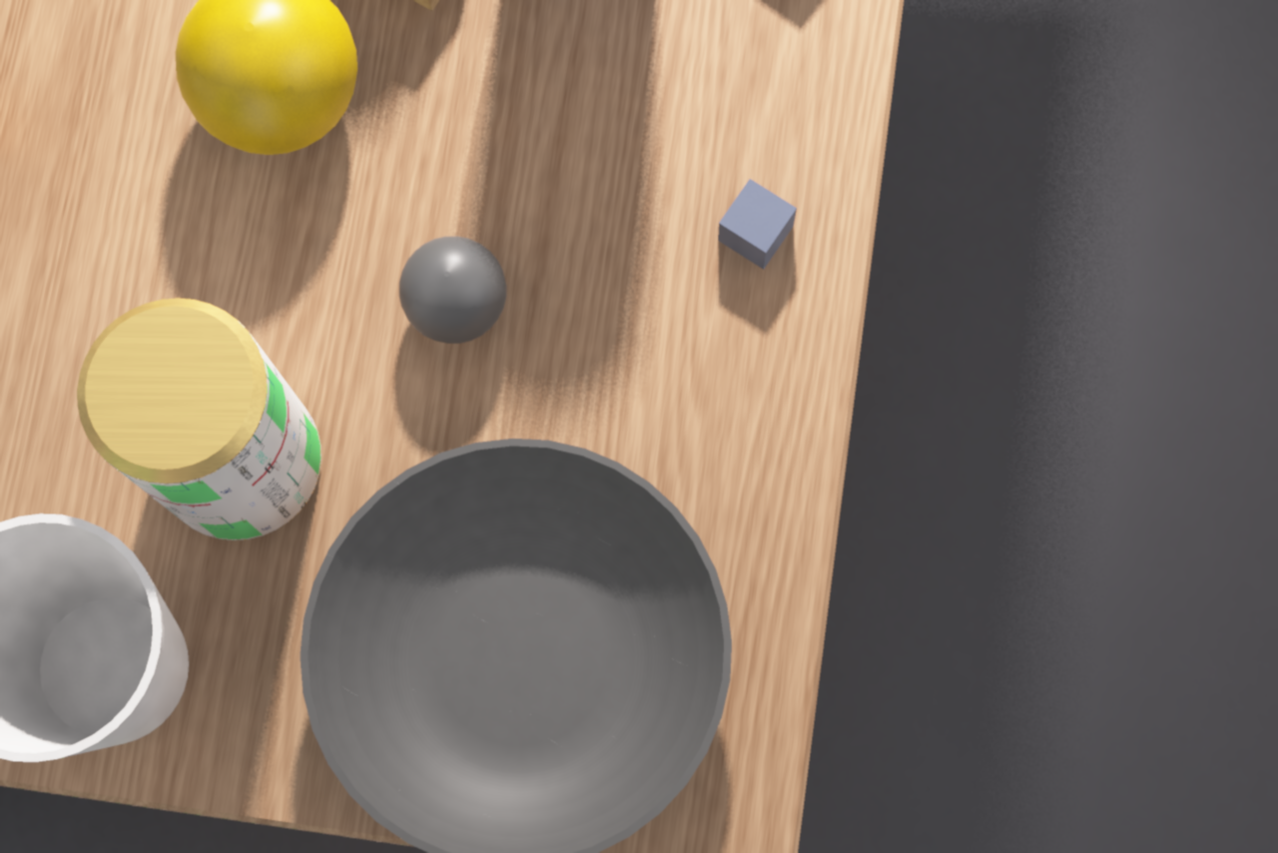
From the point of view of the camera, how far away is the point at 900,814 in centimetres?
167.5

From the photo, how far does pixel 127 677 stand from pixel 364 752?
0.336 ft

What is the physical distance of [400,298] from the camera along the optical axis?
2.687 ft

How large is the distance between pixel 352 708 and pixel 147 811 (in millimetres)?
962

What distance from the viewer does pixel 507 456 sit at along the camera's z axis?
80.1 centimetres

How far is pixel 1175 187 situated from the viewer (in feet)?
5.874

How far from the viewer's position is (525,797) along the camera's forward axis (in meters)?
0.792

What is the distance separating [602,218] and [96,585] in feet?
0.819

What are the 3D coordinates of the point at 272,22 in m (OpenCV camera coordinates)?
(-0.141, -0.156, 0.799)

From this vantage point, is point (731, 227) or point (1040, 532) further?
point (1040, 532)

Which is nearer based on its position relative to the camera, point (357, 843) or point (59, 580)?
point (59, 580)

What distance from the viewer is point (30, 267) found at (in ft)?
2.799

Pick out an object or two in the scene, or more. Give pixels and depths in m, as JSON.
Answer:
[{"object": "block", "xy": [756, 224], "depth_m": 0.828}, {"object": "bowl", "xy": [515, 651], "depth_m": 0.810}]

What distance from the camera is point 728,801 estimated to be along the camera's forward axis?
2.623ft

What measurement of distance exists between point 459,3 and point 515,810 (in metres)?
0.337

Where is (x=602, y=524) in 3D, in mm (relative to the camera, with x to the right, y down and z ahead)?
(-14, 38, 811)

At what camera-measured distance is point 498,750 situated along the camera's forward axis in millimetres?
801
